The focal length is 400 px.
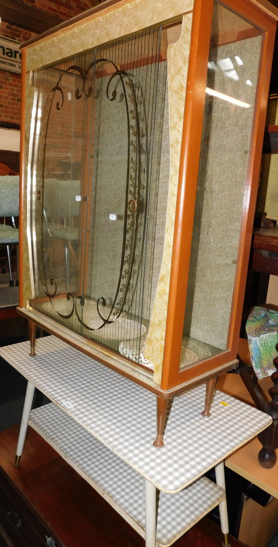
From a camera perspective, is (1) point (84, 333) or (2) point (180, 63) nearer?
(2) point (180, 63)

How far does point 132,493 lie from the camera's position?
1.16 metres

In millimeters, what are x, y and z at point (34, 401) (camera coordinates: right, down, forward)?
(-640, 781, 2460)

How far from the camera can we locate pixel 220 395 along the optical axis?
1266 mm

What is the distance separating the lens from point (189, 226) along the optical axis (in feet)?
2.91

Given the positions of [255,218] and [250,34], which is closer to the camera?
[250,34]

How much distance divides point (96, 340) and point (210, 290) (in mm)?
359

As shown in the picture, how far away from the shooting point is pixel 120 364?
3.48ft

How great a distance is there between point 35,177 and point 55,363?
2.12 ft

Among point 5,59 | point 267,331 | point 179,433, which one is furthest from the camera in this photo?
point 5,59

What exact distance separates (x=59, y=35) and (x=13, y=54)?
13.9 ft

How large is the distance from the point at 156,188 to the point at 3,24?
490 centimetres

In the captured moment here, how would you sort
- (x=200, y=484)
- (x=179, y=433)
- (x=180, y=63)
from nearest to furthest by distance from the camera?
(x=180, y=63)
(x=179, y=433)
(x=200, y=484)

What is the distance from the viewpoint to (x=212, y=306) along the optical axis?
3.71ft

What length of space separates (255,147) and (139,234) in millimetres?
372

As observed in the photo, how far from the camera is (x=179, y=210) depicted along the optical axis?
33.8 inches

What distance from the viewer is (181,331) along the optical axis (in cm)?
94

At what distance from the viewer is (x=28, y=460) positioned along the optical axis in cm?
154

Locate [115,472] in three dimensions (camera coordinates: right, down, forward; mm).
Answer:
(-73, 606, 1234)

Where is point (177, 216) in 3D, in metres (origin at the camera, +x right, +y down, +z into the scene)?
(0.08, -0.12, 0.86)

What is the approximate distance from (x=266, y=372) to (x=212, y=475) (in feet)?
1.67

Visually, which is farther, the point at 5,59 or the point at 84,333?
the point at 5,59

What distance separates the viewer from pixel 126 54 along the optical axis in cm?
101
